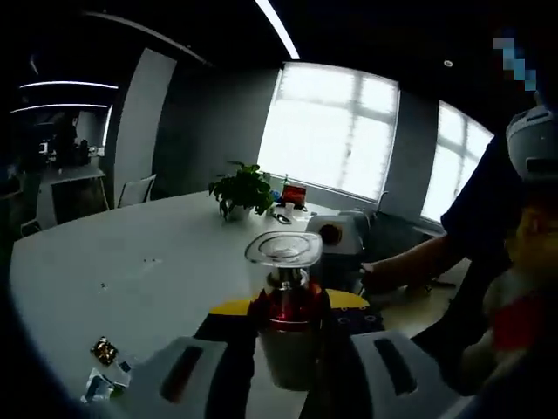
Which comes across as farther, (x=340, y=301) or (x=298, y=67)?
(x=298, y=67)

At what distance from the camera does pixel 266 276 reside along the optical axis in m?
0.09

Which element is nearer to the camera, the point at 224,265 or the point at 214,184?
the point at 224,265

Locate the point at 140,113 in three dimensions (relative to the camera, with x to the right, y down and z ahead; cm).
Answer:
(-206.4, -138.0, 181.4)

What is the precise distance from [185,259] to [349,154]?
227.1 centimetres

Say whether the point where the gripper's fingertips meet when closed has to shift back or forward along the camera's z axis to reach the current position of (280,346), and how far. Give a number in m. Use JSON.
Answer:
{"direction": "back", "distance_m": 0.031}

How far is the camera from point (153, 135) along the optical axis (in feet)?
7.31

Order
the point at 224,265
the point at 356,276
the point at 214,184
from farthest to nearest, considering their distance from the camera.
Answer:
the point at 214,184, the point at 224,265, the point at 356,276

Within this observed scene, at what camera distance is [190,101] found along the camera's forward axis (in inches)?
105.55

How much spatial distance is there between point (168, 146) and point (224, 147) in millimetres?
1361

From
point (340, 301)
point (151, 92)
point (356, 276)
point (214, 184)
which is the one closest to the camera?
point (340, 301)

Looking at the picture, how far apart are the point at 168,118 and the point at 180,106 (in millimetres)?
369

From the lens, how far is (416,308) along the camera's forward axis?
1.50 m

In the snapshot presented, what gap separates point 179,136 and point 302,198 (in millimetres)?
2684

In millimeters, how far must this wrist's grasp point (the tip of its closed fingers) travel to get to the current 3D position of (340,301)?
51

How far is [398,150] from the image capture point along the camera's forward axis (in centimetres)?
197.7

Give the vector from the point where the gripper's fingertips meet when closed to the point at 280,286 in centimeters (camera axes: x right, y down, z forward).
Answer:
(0.2, -1.0, -3.4)

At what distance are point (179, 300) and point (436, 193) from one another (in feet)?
9.64

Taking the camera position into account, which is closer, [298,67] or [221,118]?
[298,67]

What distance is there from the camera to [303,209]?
168.9 centimetres

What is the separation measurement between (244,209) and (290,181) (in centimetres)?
161.2

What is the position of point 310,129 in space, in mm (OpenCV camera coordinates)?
(391, -1079, 2336)

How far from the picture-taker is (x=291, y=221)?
1.28 metres

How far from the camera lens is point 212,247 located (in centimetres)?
72.5

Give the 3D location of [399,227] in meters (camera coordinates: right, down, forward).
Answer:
(1.086, 0.173, 1.444)

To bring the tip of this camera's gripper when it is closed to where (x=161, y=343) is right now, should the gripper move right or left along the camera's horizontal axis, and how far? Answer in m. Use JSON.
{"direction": "left", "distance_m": 0.264}

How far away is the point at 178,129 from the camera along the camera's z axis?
2.82 metres
